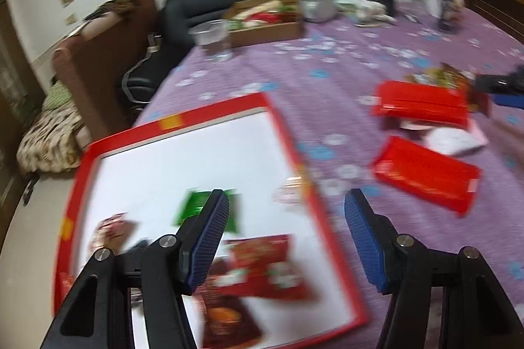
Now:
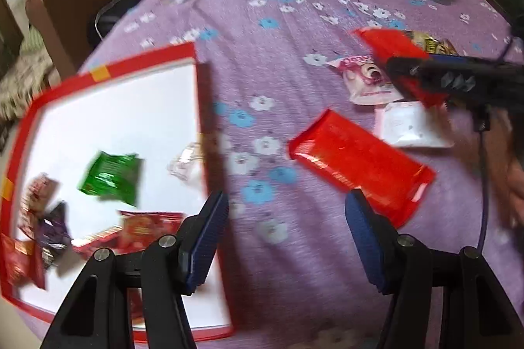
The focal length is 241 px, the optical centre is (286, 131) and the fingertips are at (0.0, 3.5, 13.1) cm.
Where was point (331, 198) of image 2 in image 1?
[410, 202]
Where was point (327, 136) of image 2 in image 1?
[397, 156]
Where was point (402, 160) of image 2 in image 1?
[456, 165]
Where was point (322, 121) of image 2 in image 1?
[390, 146]
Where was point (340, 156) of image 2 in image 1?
[411, 169]
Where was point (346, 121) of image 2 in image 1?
[408, 143]
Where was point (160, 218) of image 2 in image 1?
[269, 241]
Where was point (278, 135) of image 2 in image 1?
[357, 162]
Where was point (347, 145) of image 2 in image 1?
[414, 160]
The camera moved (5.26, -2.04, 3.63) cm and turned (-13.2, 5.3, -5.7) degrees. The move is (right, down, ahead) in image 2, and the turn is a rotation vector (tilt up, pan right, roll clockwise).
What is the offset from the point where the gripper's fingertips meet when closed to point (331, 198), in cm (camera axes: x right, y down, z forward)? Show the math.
Match in image 1: (410, 202)
Lens distortion: too large to triangulate
Estimated depth ~ 16.4 cm
Right of the camera ~ 3.2 cm
Down from the camera ~ 4.8 cm
From the fingertips = (right, down, depth) - fingertips = (3.2, 4.8, 16.4) - (0.0, 3.5, 13.1) = (3.2, 1.3, 3.3) cm
Between the fingers? no
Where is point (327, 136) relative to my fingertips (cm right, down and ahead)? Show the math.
Match in image 1: (397, 156)
Lens distortion: too large to triangulate
Estimated depth ~ 17.7 cm
Right of the camera = (x - centre x) * depth / focal length = (327 - 286) * 17.7 / 241 = 3.0 cm
Down from the camera = (y - centre y) * depth / focal length = (136 - 131) * 17.7 / 241 = 0.4 cm
From the fingertips = (right, down, depth) - fingertips = (3.0, 0.4, 17.7) - (0.0, 3.5, 13.1) = (3.0, -3.1, 4.6) cm
Between the fingers? no
